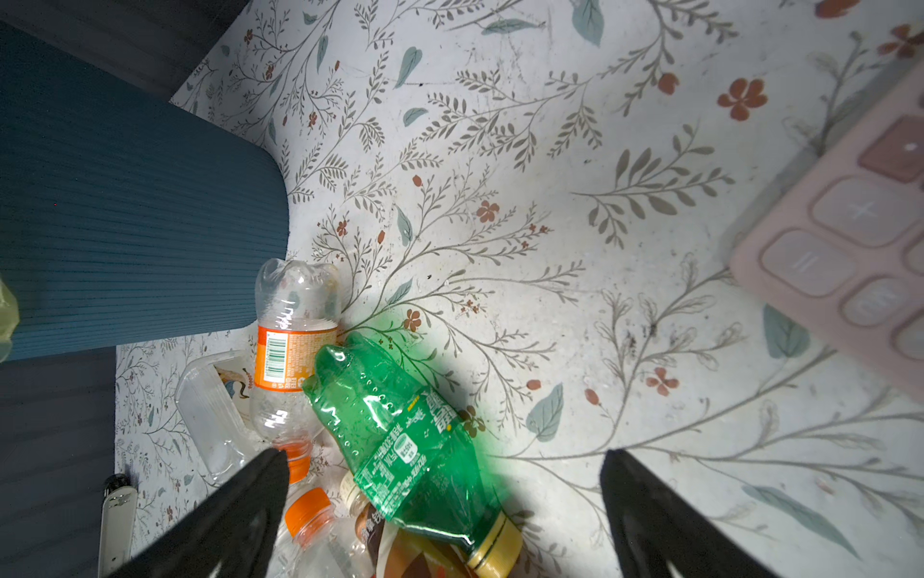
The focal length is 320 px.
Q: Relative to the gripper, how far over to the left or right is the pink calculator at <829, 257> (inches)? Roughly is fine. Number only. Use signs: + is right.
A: +6
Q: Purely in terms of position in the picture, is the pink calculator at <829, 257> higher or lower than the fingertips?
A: Higher
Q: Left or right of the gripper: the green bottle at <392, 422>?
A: left
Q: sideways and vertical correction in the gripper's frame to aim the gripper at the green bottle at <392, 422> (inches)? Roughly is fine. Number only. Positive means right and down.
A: (-1, +3)
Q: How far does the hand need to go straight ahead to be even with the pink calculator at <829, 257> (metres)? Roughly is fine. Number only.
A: 0.05
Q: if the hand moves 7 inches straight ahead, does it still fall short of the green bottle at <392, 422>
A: No
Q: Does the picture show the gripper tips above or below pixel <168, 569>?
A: Above
